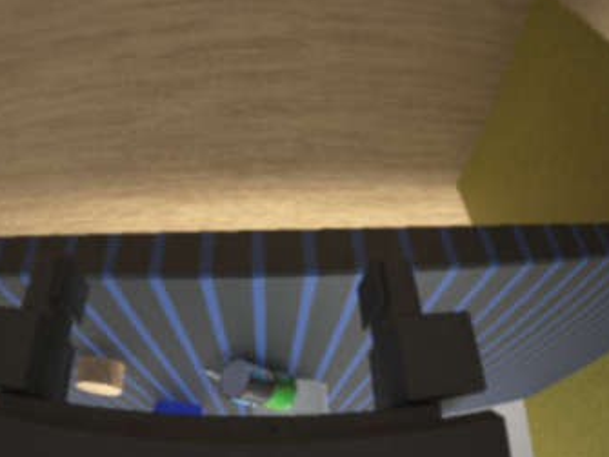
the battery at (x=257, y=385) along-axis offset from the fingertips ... 1.3 centimeters
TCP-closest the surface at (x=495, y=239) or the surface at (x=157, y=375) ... The surface at (x=495, y=239)
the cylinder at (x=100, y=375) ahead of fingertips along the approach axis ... 1.8 centimeters
